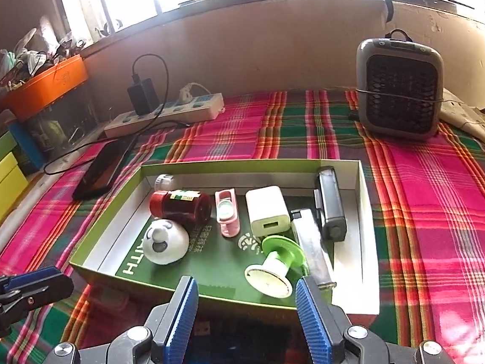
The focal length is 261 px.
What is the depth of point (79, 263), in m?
0.200
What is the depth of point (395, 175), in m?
0.248
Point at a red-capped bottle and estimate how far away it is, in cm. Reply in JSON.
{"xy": [181, 206], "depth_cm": 22.9}
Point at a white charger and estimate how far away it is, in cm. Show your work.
Position in the image: (268, 211)
Opposite edges: (249, 215), (286, 207)
Span in the image = √((286 − 249)² + (215 − 207)²) = 38 px
Real span ≈ 3.2 cm
Depth = focal length × real span ÷ span in the image = 261 × 3.2 ÷ 38 = 22.0 cm
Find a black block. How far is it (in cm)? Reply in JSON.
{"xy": [329, 204], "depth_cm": 19.8}
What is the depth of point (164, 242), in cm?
20.9
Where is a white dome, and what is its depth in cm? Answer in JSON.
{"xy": [164, 246], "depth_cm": 20.8}
